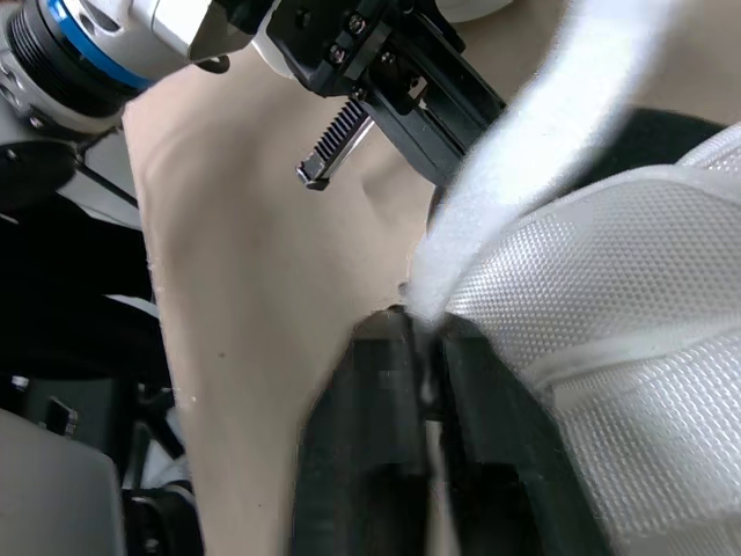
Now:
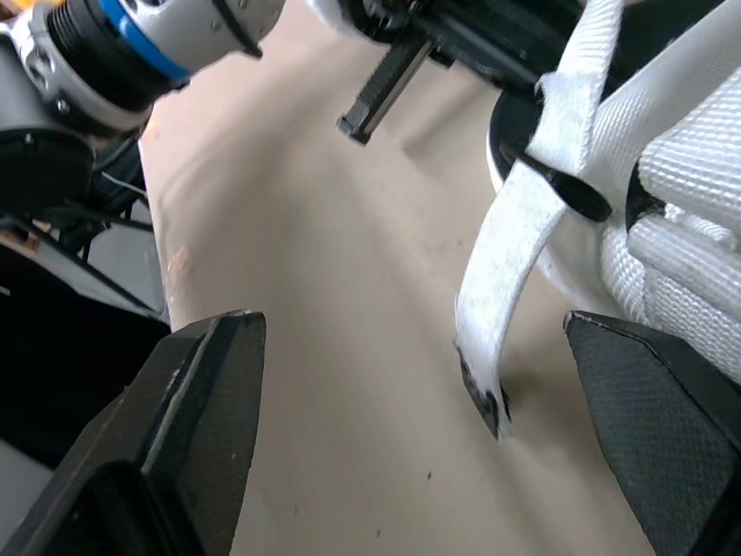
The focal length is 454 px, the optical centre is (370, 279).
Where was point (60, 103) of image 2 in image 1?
[33, 120]
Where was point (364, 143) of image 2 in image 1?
[321, 189]
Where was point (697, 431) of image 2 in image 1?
on the gripper
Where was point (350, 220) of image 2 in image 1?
[311, 250]
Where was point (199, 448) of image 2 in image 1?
on the gripper
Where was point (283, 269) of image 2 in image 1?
[252, 285]
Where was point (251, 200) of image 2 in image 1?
[226, 200]
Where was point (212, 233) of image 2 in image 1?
[191, 226]
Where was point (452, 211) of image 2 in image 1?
[397, 267]
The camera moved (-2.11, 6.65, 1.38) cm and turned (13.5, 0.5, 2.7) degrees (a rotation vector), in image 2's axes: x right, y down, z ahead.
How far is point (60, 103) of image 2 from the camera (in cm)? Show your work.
Same point in image 1: (33, 120)
Lens distortion: small
With the camera's turn undone = (33, 120) rotated by (-13.5, -0.5, -2.7) degrees = (39, 247)
Disparity in y = 247 - 103 = 144 px
Pixels from centre = 247 - 279 = -32 px
Depth = (focal length * move down - pixels from centre * move ahead) / disparity = (454 * 6.65 - (-32) * 1.38) / 144 = (3019.1 - (-44.16)) / 144 = 3063.26 / 144 = 21.3 cm
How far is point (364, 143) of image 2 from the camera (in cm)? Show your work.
Same point in image 1: (321, 189)
Lens distortion: small
With the camera's turn undone = (321, 189) rotated by (-13.5, -0.5, -2.7) degrees = (316, 300)
Disparity in y = 300 - 143 = 157 px
Pixels from centre = 300 - 279 = 21 px
Depth = (focal length * move down - pixels from centre * move ahead) / disparity = (454 * 6.65 - 21 * 1.38) / 157 = (3019.1 - 28.98) / 157 = 2990.12 / 157 = 19.0 cm
